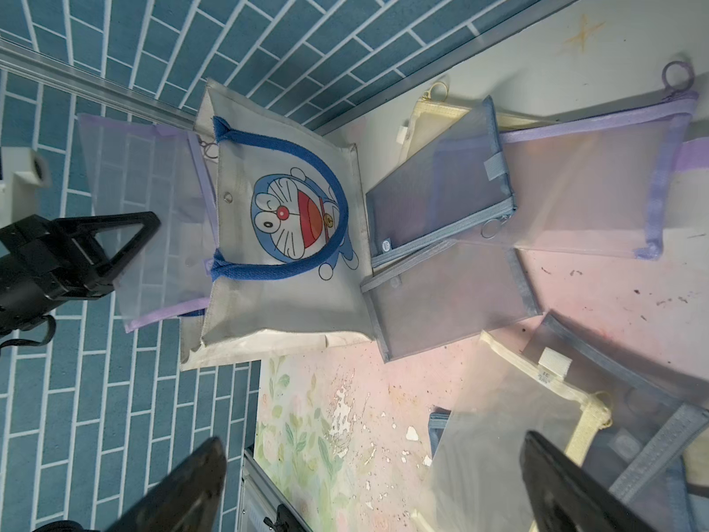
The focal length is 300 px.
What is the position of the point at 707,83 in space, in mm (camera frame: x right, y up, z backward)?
(267, 129, -220)

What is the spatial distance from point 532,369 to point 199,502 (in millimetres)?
283

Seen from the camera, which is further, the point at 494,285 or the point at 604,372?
the point at 494,285

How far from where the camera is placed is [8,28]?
0.461m

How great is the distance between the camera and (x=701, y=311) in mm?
210

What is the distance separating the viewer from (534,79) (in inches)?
12.42

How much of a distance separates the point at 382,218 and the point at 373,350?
7.35 inches

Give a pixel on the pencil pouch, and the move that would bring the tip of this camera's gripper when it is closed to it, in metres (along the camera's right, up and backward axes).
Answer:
(151, 184), offset (-0.213, 0.131, -0.225)

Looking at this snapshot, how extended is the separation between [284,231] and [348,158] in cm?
20.7

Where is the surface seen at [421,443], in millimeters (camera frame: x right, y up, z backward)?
(87, -215, -378)

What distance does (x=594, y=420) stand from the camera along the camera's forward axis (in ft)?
0.767

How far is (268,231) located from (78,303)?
450mm

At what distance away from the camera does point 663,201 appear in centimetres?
21.6

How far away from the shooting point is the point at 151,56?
19.19 inches

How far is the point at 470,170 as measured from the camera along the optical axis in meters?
0.327

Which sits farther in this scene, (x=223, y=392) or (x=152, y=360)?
(x=223, y=392)

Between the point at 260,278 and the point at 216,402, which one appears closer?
the point at 260,278

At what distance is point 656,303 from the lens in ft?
0.748
